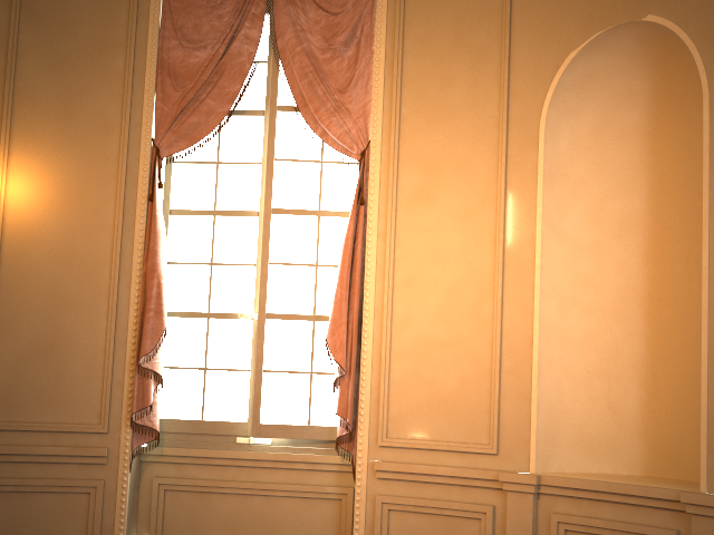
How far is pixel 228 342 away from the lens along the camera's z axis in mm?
5934

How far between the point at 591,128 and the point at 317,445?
93.4 inches

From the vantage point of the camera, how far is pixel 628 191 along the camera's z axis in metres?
5.21

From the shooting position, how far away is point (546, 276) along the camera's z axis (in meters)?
5.07

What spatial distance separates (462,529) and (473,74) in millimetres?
2454

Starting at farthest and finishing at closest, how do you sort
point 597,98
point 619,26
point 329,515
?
point 329,515
point 597,98
point 619,26

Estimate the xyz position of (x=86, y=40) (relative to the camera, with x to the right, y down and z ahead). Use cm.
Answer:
(-158, -133, 593)

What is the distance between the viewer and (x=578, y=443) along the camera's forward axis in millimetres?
5073

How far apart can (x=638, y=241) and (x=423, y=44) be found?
1.64m

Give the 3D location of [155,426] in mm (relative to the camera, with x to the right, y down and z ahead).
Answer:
(-1152, 912, 5724)

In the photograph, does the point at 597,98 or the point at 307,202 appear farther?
the point at 307,202

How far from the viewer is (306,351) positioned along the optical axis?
5.78 meters

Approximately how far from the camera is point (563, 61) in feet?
16.7

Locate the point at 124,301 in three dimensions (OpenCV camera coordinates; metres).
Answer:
(-1.34, 0.20, 5.78)

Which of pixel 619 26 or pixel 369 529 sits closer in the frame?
pixel 619 26

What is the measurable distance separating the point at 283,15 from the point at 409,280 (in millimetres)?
1777

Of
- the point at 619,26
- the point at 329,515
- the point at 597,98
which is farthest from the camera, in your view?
the point at 329,515

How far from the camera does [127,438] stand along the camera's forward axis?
18.6ft

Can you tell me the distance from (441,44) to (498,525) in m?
2.64

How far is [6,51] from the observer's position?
582 cm

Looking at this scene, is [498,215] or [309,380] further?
[309,380]

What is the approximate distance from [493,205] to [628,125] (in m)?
0.84

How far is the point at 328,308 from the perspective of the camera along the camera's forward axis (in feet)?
19.1
